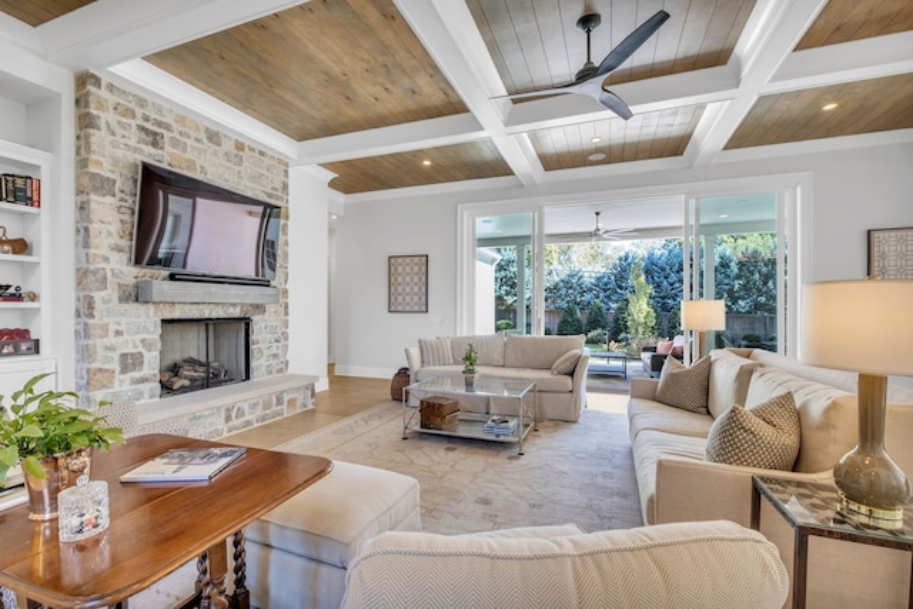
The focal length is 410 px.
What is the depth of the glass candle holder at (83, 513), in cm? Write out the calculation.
Opposite edges: (83, 475), (83, 540)
True size ≈ 14.4 cm
Size in pixels = 540 − 475 = 65 px
Distance = focal length × true size / size in pixels = 410 × 14.4 / 65 = 90.8 cm
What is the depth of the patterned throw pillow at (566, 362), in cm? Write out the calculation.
Opposite edges: (553, 374), (582, 349)
True size ≈ 40.8 cm
Size in pixels = √((582 − 553)² + (374 − 349)²) = 38 px
Distance = focal length × true size / size in pixels = 410 × 40.8 / 38 = 440.2 cm
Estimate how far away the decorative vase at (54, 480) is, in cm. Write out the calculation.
Opposite edges: (53, 455), (53, 519)
True size ≈ 15.5 cm
Size in pixels = 519 − 455 = 64 px
Distance = focal length × true size / size in pixels = 410 × 15.5 / 64 = 99.3 cm
